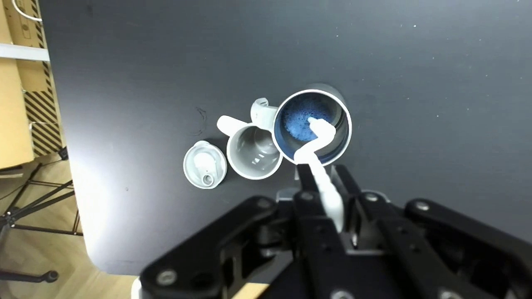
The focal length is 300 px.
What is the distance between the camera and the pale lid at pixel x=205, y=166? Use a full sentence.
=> The estimated depth of the pale lid at pixel x=205, y=166 from the camera is 60 centimeters.
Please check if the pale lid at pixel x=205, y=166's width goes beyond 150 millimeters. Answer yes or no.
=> no
